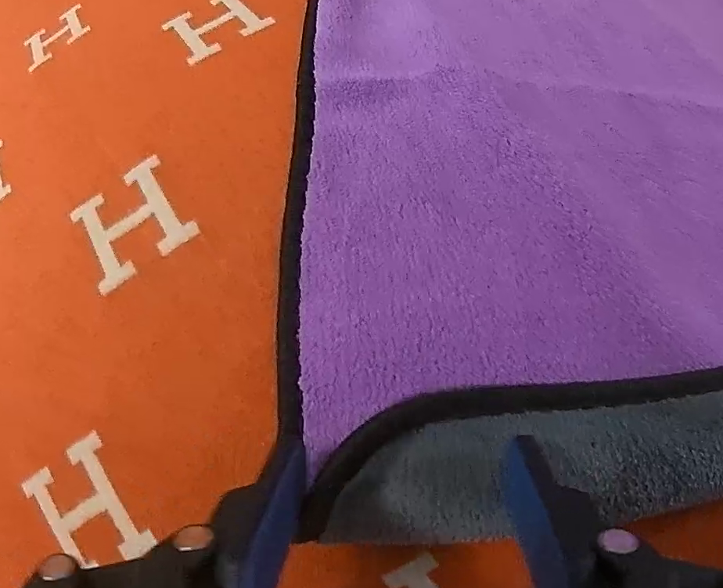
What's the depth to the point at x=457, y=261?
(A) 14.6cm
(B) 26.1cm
A
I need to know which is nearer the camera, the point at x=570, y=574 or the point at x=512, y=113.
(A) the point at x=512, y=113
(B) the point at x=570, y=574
B
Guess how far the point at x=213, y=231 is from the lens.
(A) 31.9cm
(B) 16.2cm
B
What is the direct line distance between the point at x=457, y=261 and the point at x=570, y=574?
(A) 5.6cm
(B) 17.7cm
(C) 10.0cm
C
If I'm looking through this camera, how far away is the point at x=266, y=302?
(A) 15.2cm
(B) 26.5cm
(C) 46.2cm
A
